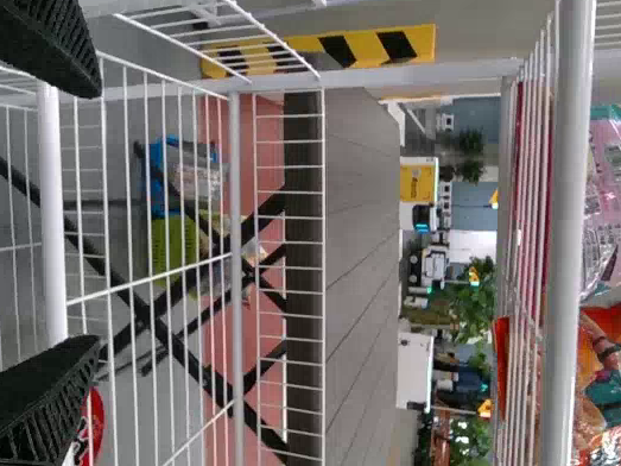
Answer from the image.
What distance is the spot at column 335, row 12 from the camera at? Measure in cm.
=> 145.8 cm
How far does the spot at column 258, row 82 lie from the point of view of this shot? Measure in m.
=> 0.459 m
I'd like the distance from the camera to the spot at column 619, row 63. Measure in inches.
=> 15.0 in
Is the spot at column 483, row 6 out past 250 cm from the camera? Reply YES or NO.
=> NO
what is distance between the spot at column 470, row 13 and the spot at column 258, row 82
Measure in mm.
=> 1125 mm
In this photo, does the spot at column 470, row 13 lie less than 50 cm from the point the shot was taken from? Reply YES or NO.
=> NO
